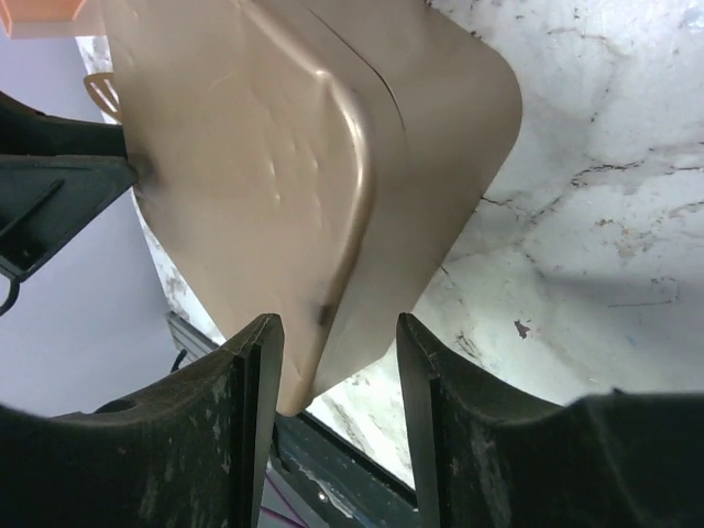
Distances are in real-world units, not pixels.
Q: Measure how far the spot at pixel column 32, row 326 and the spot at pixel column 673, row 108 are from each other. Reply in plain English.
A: Taking depth into account, the spot at pixel column 32, row 326 and the spot at pixel column 673, row 108 are 0.794 metres apart.
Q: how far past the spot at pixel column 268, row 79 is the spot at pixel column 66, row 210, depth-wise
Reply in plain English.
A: The extra depth of the spot at pixel column 66, row 210 over the spot at pixel column 268, row 79 is 0.096 metres.
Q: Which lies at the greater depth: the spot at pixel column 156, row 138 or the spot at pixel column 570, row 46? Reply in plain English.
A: Ranking the spot at pixel column 156, row 138 and the spot at pixel column 570, row 46 by depth, the farther comes out as the spot at pixel column 156, row 138.
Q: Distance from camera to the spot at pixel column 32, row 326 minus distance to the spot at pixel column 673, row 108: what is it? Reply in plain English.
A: Seen from the camera, the spot at pixel column 32, row 326 lies further off than the spot at pixel column 673, row 108 by about 0.540 metres.
